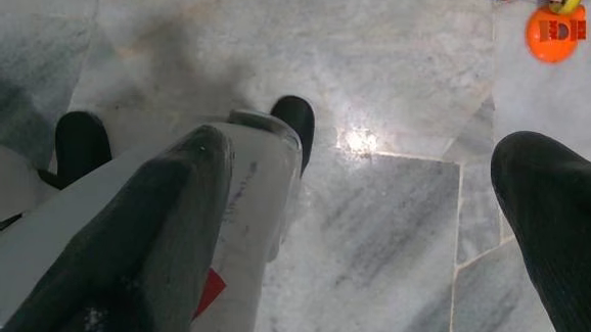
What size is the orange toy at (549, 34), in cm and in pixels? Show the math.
Real size ≈ 8.7 cm
Opposite edges: (526, 34), (585, 34)
Size in the image = 585 - 526 = 59 px
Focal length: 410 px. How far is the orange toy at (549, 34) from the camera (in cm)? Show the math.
Depth = focal length * real size / size in the image = 410 * 8.7 / 59 = 60.5 cm
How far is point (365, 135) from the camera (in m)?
0.639
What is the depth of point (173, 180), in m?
0.071
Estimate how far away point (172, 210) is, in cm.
6.6
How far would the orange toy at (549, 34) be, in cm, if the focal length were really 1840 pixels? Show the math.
Depth = focal length * real size / size in the image = 1840 * 8.7 / 59 = 271.3 cm
